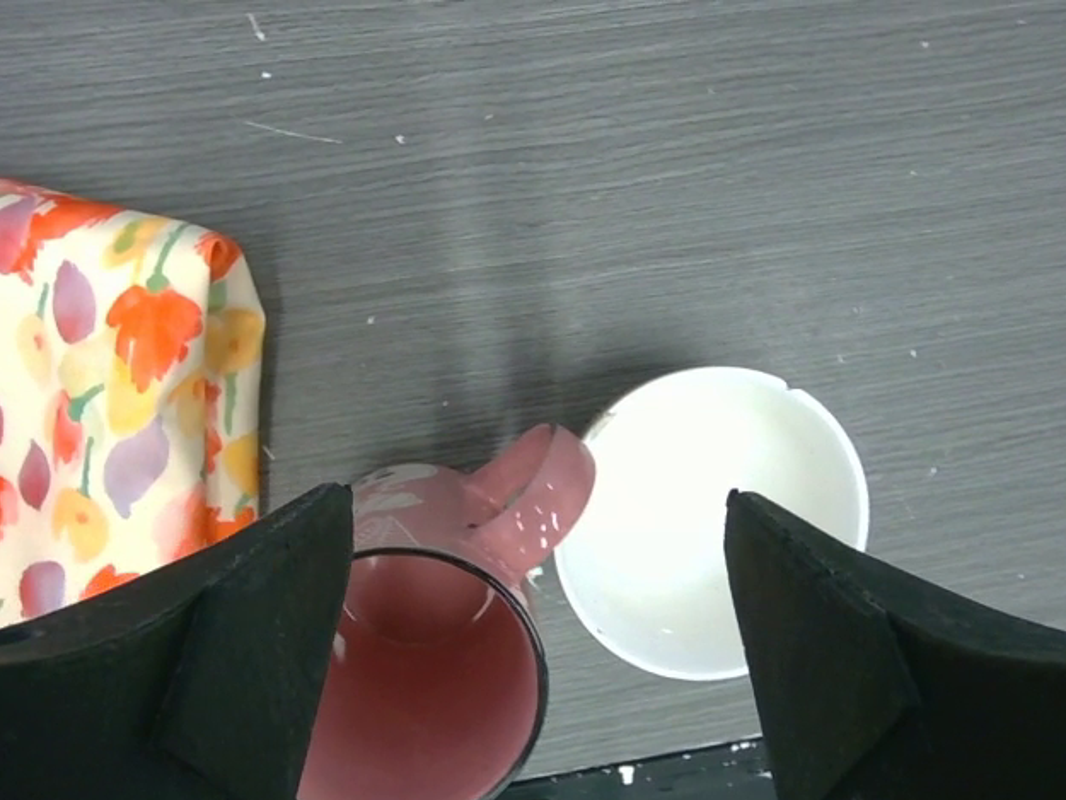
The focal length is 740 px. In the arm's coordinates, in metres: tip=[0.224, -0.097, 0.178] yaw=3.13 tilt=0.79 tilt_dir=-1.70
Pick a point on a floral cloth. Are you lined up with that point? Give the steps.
Floral cloth: at (45, 316)
Spot straight below the gripper: (505, 440)
Gap right in the picture ≈ -0.154 m
Gap up in the picture ≈ 0.041 m
Picture right, in the arm's axes = (cos(yaw), sin(yaw)) = (cos(3.13), sin(3.13)) = (-1.000, 0.012)
Picture up, in the arm's axes = (-sin(yaw), cos(yaw)) = (-0.012, -1.000)
Move = gap right × picture right + gap up × picture up = -0.154 × (-1.000, 0.012) + 0.041 × (-0.012, -1.000) = (0.154, -0.043) m
New position = tip + move = (0.224, -0.097) + (0.154, -0.043) = (0.378, -0.140) m
Length of the move = √(0.154² + (-0.043)²) = 0.160 m
Lined up (within 0.02 m)? 0.160 ≥ 0.02, so no
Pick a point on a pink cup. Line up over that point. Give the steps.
Pink cup: at (435, 689)
Spot straight below the gripper: (505, 440)
Gap right in the picture ≈ -0.025 m
Gap up in the picture ≈ -0.096 m
Picture right, in the arm's axes = (cos(yaw), sin(yaw)) = (cos(3.13), sin(3.13)) = (-1.000, 0.012)
Picture up, in the arm's axes = (-sin(yaw), cos(yaw)) = (-0.012, -1.000)
Move = gap right × picture right + gap up × picture up = -0.025 × (-1.000, 0.012) + (-0.096) × (-0.012, -1.000) = (0.026, 0.096) m
New position = tip + move = (0.224, -0.097) + (0.026, 0.096) = (0.250, -0.001) m
Length of the move = √(0.026² + 0.096²) = 0.099 m
Lined up already (within 0.02 m)? 0.099 ≥ 0.02, so no
